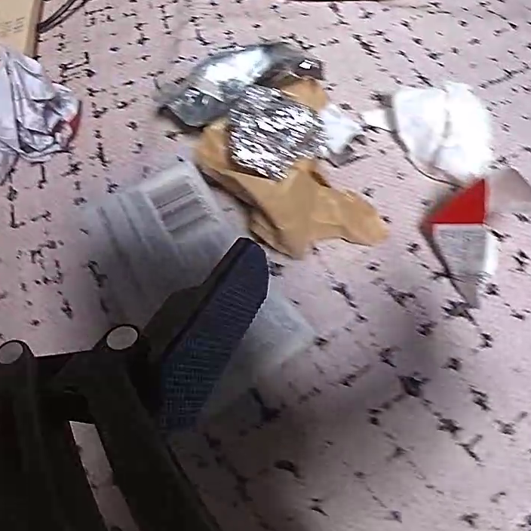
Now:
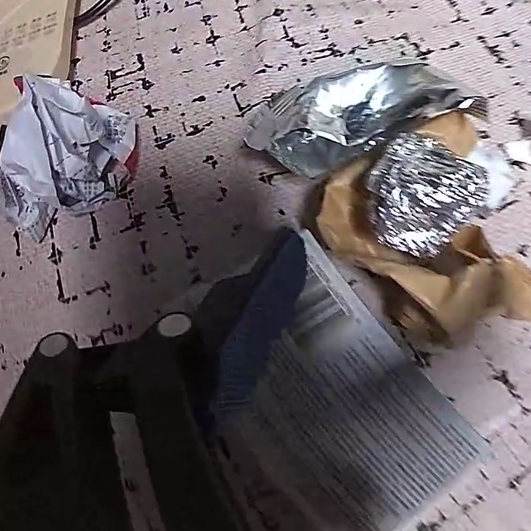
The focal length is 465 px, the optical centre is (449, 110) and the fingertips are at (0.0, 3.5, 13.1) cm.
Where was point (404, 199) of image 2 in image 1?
[250, 127]
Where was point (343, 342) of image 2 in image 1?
[205, 235]
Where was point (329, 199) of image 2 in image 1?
[207, 139]
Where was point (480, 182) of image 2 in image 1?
[309, 118]
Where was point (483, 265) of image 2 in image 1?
[322, 194]
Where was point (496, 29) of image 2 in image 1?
[371, 28]
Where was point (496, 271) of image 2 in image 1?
[336, 200]
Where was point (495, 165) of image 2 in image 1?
[342, 121]
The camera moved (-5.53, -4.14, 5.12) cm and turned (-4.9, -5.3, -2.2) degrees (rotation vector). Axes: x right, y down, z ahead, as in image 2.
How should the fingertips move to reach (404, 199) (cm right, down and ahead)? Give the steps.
Match in image 1: (250, 127)
Lens distortion: noticeable, but triangulation still works here
Corrected for the turn = (250, 127) rotated by (4.9, 5.3, 2.2) degrees = (299, 81)
Parallax in y = 81 - 199 = -118 px
Pixels from centre = 81 - 110 = -29 px
Depth = (focal length * move down - pixels from centre * move ahead) / parallax = (465 * (-4.14) - (-29) * 5.12) / (-118) = (-1925.1 - (-148.48)) / (-118) = -1776.62 / (-118) = 15.1 cm
Right of the camera = (x - centre x) * depth / focal length = (404 - 449) * 15.1 / 465 = -1.5 cm
Down from the camera = (y - centre y) * depth / focal length = (199 - 110) * 15.1 / 465 = 2.9 cm
From the fingertips = (right, down, depth) - fingertips = (-1.5, 2.9, 15.1) - (0.0, 3.5, 13.1) = (-1.5, -0.6, 2.0) cm
Between the fingers? no
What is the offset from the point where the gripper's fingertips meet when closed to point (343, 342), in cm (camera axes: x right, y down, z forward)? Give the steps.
Match in image 1: (205, 235)
Lens distortion: noticeable, but triangulation still works here
Corrected for the turn = (205, 235) rotated by (4.9, 5.3, 2.2) degrees = (258, 181)
Parallax in y = 181 - 342 = -161 px
Pixels from centre = 181 - 110 = 71 px
Depth = (focal length * move down - pixels from centre * move ahead) / parallax = (465 * (-4.14) - 71 * 5.12) / (-161) = (-1925.1 - 363.52) / (-161) = -2288.62 / (-161) = 14.2 cm
Right of the camera: about -3.6 cm
Down from the camera: about 7.9 cm
From the fingertips = (right, down, depth) - fingertips = (-3.6, 7.9, 14.2) - (0.0, 3.5, 13.1) = (-3.6, 4.4, 1.1) cm
Between the fingers? no
